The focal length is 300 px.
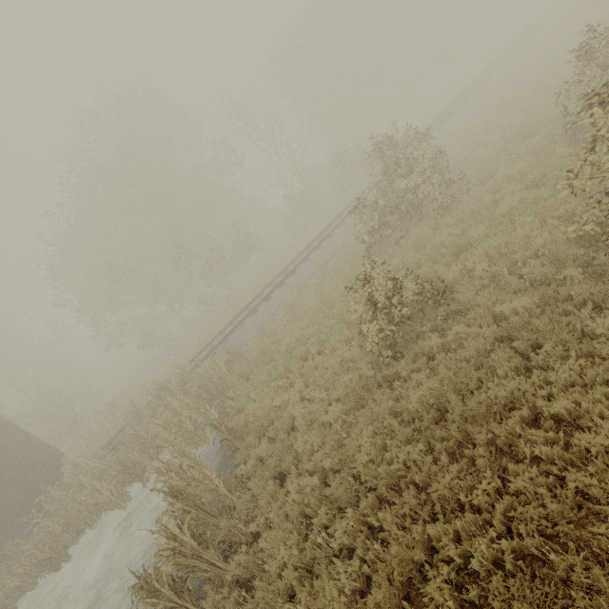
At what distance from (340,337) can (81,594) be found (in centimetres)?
1137

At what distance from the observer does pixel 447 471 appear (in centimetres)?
484

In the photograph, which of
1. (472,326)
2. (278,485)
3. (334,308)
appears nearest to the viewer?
(472,326)

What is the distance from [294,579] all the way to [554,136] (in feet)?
45.9

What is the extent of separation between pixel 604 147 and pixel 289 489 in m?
8.08

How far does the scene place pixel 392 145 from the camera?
43.3ft

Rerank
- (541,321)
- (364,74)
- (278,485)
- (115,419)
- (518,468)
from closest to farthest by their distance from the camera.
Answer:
1. (518,468)
2. (541,321)
3. (278,485)
4. (115,419)
5. (364,74)

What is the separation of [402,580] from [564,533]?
6.91 ft

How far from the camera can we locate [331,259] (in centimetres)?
1571

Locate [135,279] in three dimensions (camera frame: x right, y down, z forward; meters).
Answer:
(-12.92, -1.93, 23.30)

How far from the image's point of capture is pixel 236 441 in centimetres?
886

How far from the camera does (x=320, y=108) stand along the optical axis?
94.0ft

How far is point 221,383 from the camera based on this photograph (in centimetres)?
1220

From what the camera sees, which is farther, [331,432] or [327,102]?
[327,102]

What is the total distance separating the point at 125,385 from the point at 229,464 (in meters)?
22.4

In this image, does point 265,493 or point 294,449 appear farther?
point 294,449

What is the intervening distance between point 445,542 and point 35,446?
64.1 feet

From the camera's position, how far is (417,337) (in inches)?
288

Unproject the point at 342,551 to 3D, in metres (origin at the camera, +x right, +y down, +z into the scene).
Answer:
(0.63, 4.15, 5.11)

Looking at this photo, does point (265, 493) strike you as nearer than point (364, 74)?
Yes

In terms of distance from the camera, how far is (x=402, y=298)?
22.8ft

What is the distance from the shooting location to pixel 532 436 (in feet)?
14.5
